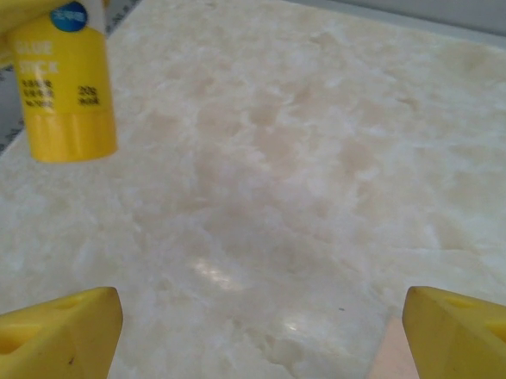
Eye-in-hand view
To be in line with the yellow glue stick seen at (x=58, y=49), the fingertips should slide 5.4 cm left.
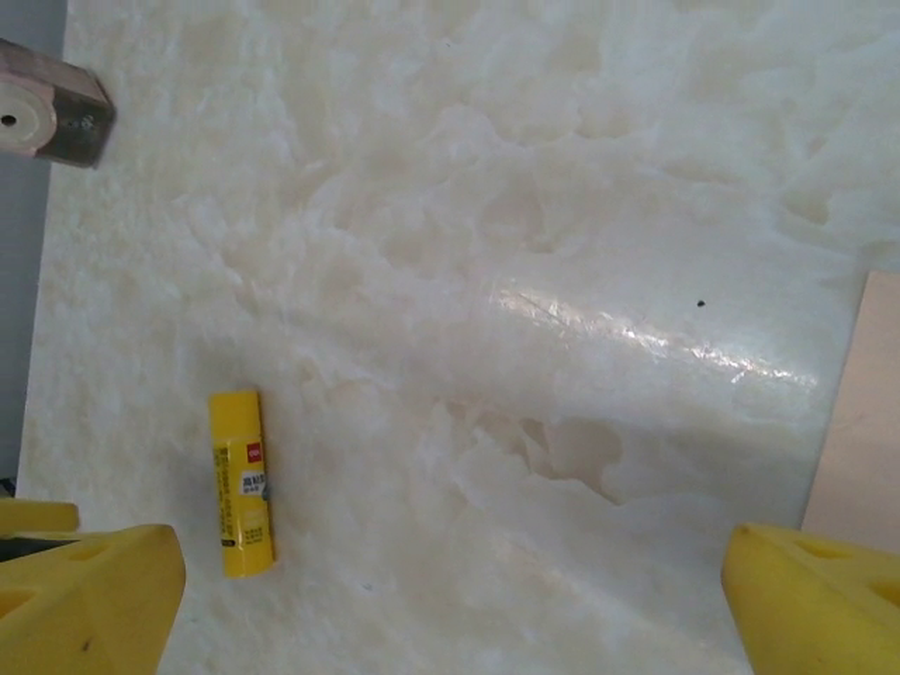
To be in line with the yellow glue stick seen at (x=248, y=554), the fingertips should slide 10.5 cm left.
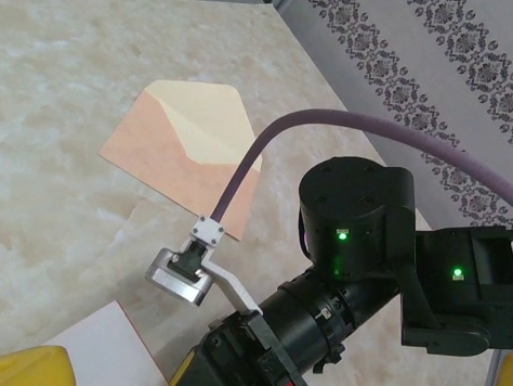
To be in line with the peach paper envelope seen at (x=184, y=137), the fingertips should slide 11.0 cm left.
